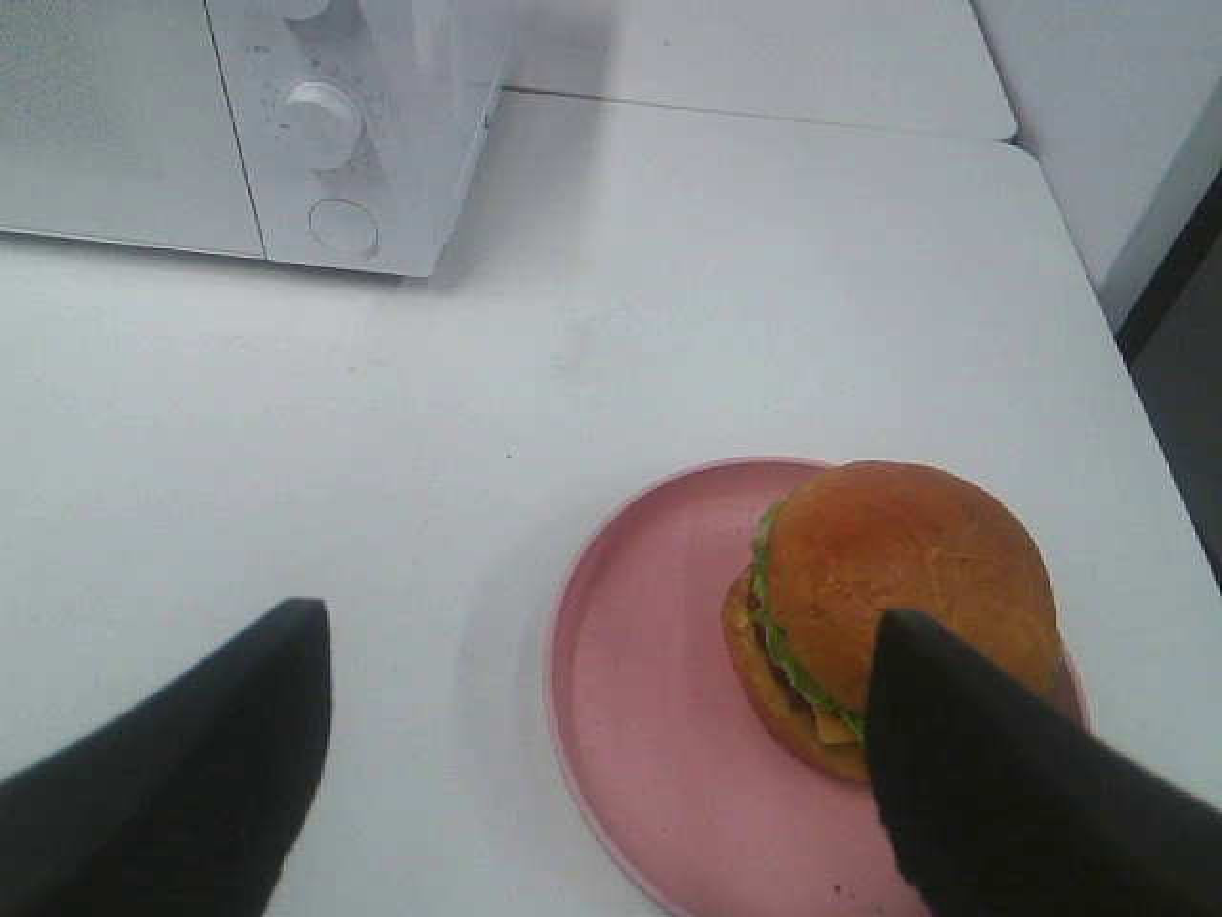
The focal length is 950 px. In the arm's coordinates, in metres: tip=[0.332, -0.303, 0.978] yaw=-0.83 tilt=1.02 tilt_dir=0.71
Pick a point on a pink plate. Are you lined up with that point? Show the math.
Pink plate: pixel (650, 709)
Spot straight below the gripper: below the picture
Offset right in the picture ≈ 0.034 m
Offset up in the picture ≈ 0.087 m
Picture right, in the arm's axes = (cos(yaw), sin(yaw)) = (cos(-0.83), sin(-0.83)) = (0.675, -0.738)
Picture up, in the arm's axes = (-sin(yaw), cos(yaw)) = (0.738, 0.675)
Move = offset right * picture right + offset up * picture up = 0.034 * (0.675, -0.738) + 0.087 * (0.738, 0.675) = (0.087, 0.034) m
Goal = tip + move = (0.332, -0.303) + (0.087, 0.034) = (0.419, -0.269) m
Length of the move = sqrt(0.087^2 + 0.034^2) = 0.093 m
Lined up (within 0.02 m)? 0.093 >= 0.02, so no
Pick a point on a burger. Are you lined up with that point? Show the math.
Burger: pixel (896, 575)
Spot straight below the gripper: below the picture
Offset right in the picture ≈ 0.105 m
Offset up in the picture ≈ 0.100 m
Picture right, in the arm's axes = (cos(yaw), sin(yaw)) = (cos(-0.83), sin(-0.83)) = (0.675, -0.738)
Picture up, in the arm's axes = (-sin(yaw), cos(yaw)) = (0.738, 0.675)
Move = offset right * picture right + offset up * picture up = 0.105 * (0.675, -0.738) + 0.100 * (0.738, 0.675) = (0.145, -0.010) m
Goal = tip + move = (0.332, -0.303) + (0.145, -0.010) = (0.477, -0.313) m
Length of the move = sqrt(0.145^2 + (-0.010)^2) = 0.145 m
Lined up (within 0.02 m)? 0.145 >= 0.02, so no
